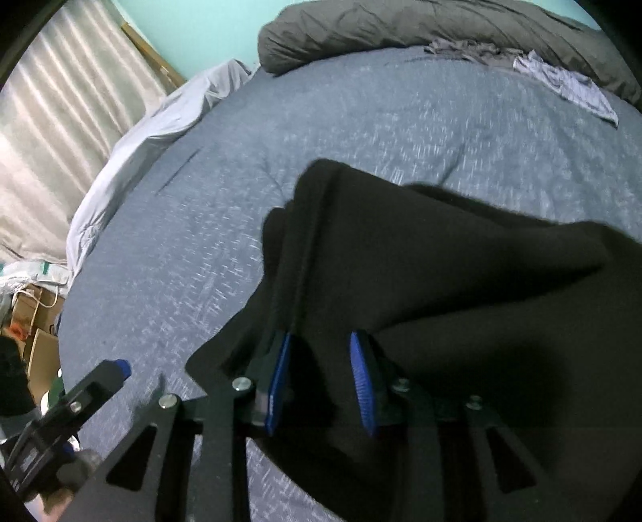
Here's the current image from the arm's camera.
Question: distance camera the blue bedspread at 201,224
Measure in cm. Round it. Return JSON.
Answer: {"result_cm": 28}

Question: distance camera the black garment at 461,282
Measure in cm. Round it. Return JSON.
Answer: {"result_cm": 9}

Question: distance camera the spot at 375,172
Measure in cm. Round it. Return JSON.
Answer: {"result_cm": 20}

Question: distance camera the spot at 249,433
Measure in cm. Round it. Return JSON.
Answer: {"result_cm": 6}

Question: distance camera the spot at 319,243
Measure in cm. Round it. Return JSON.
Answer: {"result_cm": 12}

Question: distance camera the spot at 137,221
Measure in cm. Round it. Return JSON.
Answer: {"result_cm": 41}

